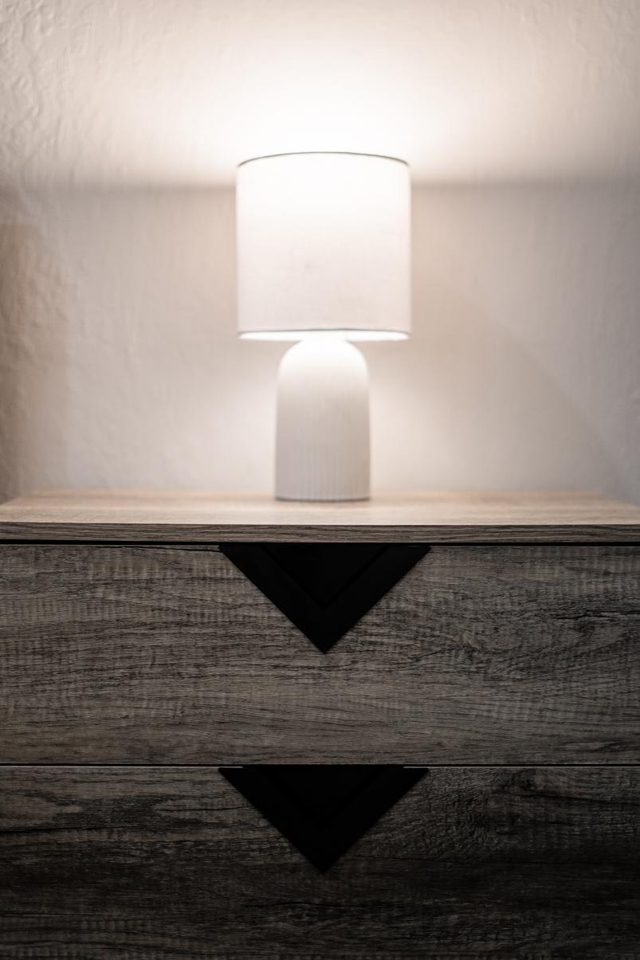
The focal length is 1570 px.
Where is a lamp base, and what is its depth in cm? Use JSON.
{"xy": [322, 422], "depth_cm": 150.9}
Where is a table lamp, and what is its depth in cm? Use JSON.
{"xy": [323, 301], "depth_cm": 145.3}
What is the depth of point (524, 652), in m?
1.359
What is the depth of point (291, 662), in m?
1.353
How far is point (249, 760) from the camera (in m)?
1.362
